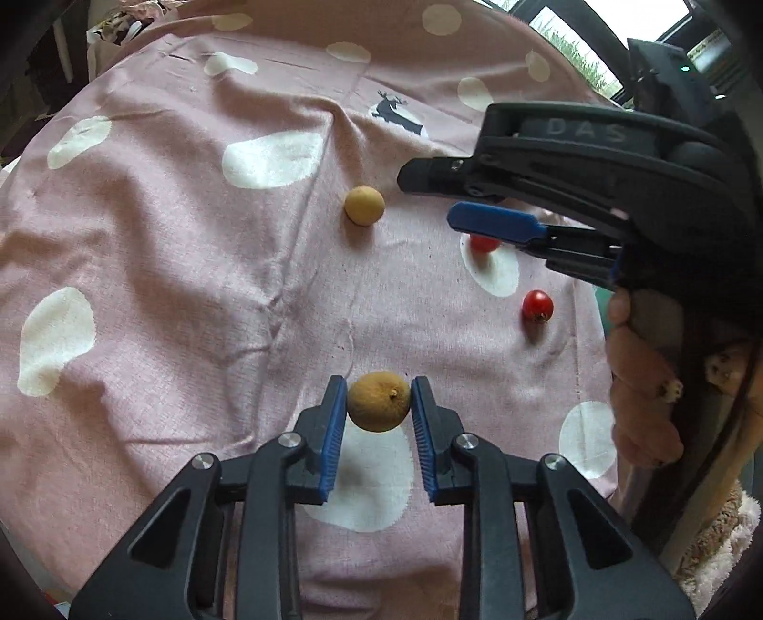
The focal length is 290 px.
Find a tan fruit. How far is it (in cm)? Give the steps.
Location: (380, 397)
Opposite edges: (378, 371), (378, 432)
Apparent size = 432 - 371 = 61 px
Actual size ~ 2.4 cm
Depth = focal length * actual size / apparent size = 290 * 2.4 / 61 = 11.4 cm
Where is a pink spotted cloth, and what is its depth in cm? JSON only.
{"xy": [189, 281], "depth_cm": 11.0}
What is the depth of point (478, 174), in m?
0.092
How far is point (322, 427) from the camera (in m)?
0.085
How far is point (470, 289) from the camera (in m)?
0.212
